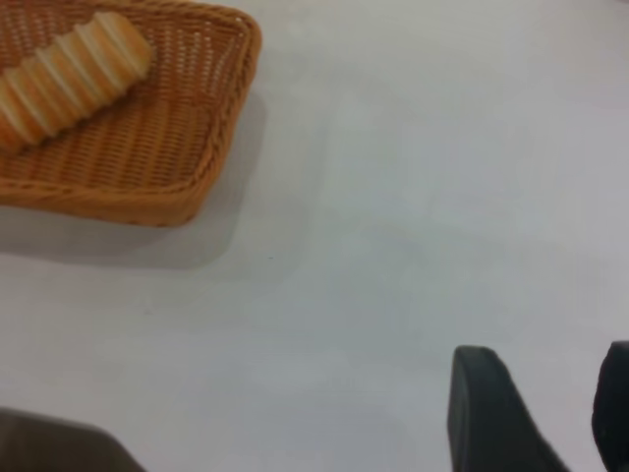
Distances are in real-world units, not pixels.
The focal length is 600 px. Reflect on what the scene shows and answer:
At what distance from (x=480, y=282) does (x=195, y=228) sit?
0.234 meters

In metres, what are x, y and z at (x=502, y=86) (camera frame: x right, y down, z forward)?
(0.189, -0.151, 0.590)

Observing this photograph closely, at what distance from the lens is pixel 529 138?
1.833 ft

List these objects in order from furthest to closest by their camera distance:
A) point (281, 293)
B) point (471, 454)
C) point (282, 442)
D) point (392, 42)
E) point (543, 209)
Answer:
point (392, 42) → point (543, 209) → point (281, 293) → point (282, 442) → point (471, 454)

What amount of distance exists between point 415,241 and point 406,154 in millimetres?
90

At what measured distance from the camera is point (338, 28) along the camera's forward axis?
618 millimetres

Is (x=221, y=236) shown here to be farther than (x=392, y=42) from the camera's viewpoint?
No

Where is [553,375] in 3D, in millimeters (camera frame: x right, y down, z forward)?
(180, 100, 445)

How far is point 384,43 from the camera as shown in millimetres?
610

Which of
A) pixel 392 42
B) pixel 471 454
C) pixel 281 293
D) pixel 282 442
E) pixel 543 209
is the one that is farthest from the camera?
pixel 392 42

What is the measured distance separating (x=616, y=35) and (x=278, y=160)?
1.304ft

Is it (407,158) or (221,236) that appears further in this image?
(407,158)

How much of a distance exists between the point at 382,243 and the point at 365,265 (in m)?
0.026

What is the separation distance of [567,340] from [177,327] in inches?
11.62

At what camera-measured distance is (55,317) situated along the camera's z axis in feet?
1.449

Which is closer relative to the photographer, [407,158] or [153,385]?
[153,385]

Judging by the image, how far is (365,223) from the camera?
50.0 cm

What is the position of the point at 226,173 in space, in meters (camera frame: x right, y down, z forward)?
(-0.072, -0.058, 0.517)

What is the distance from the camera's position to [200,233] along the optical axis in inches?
19.11

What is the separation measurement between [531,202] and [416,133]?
11.9cm

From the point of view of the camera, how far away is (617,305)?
47.8cm

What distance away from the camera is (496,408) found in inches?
3.87

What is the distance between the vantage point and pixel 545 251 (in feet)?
1.636
